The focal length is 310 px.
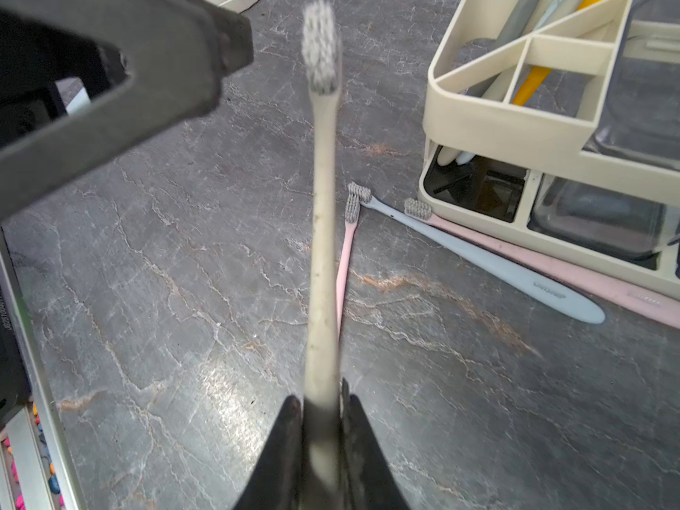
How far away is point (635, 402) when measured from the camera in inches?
7.68

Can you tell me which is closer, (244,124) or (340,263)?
(340,263)

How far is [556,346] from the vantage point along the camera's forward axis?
0.689 feet

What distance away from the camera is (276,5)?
369 millimetres

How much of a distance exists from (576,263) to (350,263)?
5.83 inches

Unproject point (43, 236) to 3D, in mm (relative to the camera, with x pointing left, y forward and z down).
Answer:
(326, 321, -19)

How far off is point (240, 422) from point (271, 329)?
0.06 m

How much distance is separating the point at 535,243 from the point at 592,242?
0.097 ft

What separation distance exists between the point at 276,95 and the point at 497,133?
0.799 feet

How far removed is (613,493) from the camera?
185mm

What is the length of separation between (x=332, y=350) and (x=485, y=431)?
0.537ft

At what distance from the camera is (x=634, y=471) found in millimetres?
186

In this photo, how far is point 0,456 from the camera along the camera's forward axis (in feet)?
0.83

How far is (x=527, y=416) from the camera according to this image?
0.20m

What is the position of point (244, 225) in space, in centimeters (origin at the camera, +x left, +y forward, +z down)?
(8.8, 27.9, -2.6)

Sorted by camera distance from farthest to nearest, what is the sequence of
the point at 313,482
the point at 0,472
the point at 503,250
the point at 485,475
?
the point at 0,472
the point at 503,250
the point at 485,475
the point at 313,482

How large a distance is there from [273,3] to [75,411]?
17.81 inches

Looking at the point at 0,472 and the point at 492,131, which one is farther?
the point at 0,472

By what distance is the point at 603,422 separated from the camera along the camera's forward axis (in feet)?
0.64

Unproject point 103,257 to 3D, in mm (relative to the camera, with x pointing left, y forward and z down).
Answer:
(237, 297, 2)

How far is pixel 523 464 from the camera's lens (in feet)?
0.64

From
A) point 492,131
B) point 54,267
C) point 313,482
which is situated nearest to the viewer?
point 313,482

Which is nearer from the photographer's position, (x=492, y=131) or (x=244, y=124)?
(x=492, y=131)
